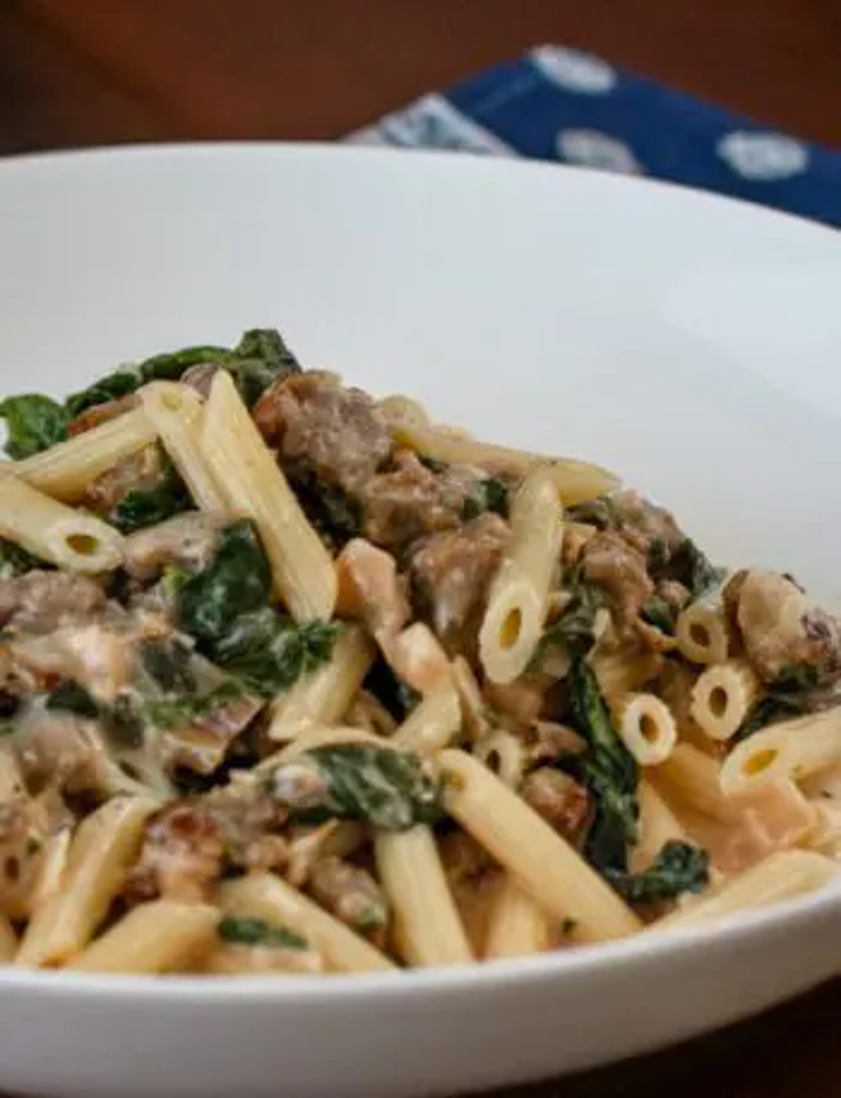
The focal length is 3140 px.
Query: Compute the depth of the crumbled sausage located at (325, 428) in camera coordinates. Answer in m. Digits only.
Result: 0.573
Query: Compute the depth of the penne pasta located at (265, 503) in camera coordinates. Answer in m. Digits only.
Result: 0.559
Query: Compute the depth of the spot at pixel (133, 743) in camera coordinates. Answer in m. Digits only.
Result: 0.529
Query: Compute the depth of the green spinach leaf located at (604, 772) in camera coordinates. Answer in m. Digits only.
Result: 0.545
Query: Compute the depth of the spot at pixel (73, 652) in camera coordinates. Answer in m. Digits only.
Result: 0.534
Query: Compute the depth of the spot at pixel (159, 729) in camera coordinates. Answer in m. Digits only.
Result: 0.527
